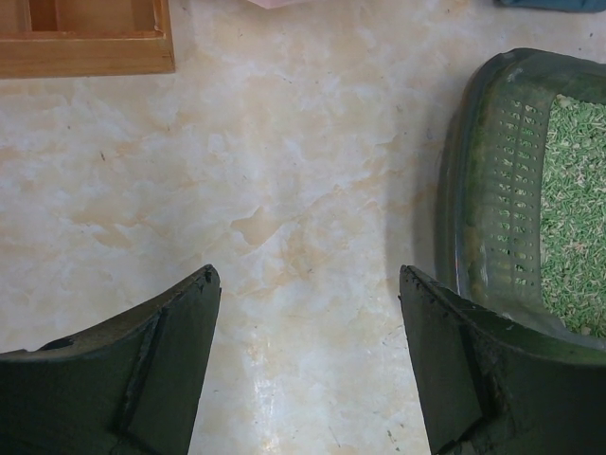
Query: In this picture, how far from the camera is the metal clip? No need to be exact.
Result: I don't see any metal clip in this image.
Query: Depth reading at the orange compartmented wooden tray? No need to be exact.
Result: 25 cm
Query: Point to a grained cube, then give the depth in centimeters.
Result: I don't see any grained cube in this image.
